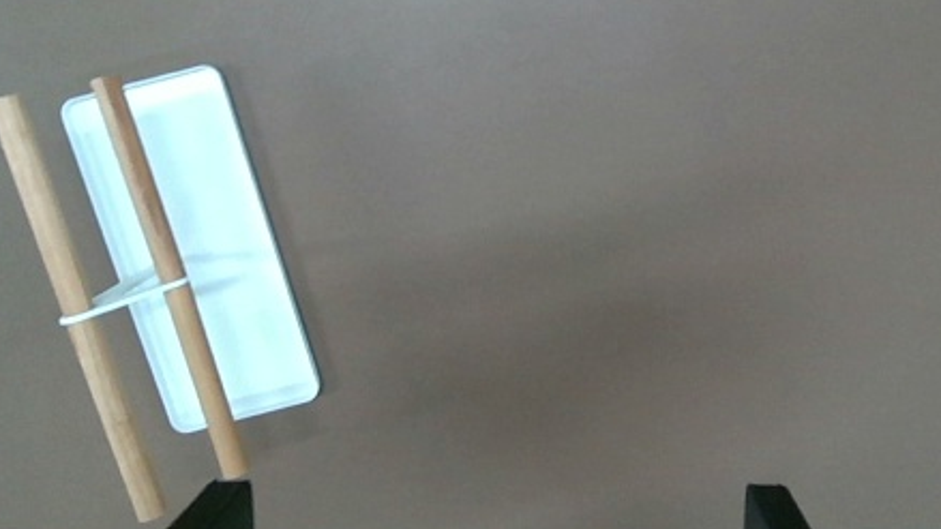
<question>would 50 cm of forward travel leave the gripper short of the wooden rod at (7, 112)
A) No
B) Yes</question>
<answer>A)</answer>
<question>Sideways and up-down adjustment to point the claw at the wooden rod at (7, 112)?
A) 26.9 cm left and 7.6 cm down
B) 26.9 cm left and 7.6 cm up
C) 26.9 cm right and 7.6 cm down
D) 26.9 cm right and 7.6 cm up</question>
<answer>B)</answer>
